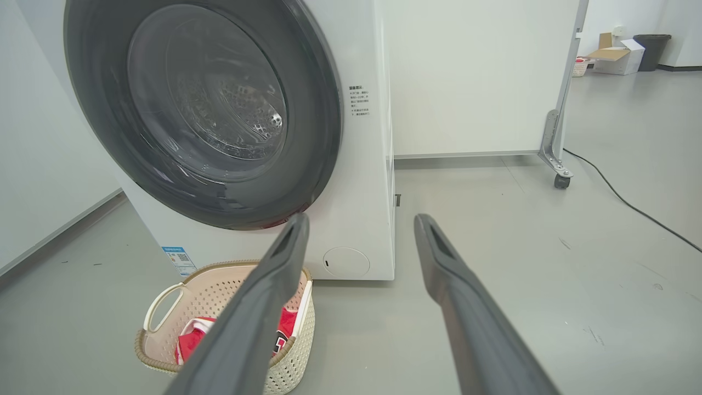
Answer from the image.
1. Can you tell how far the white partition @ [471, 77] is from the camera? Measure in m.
~0.884 metres
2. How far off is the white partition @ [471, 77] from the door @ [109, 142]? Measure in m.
~0.973 metres
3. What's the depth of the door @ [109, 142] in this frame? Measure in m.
~0.458 metres
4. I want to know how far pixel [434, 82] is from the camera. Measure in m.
~0.912 metres
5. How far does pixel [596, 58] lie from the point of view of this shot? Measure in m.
~2.263 metres
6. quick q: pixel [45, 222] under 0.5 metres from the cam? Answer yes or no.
no
